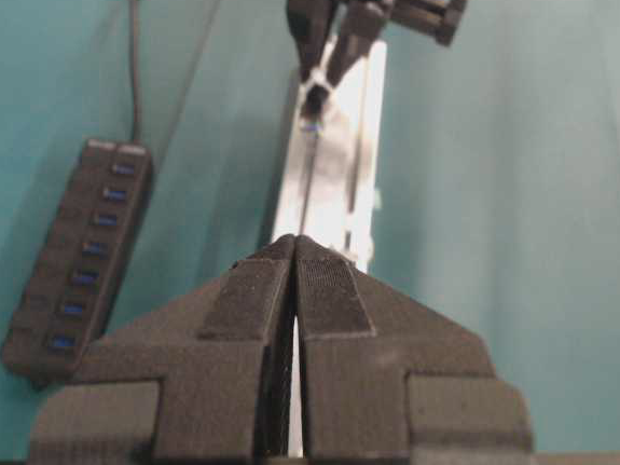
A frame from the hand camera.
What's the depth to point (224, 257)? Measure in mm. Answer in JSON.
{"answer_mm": 439}
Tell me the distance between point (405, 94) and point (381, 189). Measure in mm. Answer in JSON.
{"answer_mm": 99}
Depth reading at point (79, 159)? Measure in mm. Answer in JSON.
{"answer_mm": 455}
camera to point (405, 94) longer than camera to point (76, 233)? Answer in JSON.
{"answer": true}
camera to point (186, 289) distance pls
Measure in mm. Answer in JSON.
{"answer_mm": 424}
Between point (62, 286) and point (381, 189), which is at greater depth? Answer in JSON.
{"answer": "point (381, 189)"}
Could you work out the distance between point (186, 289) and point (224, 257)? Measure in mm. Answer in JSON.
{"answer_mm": 33}
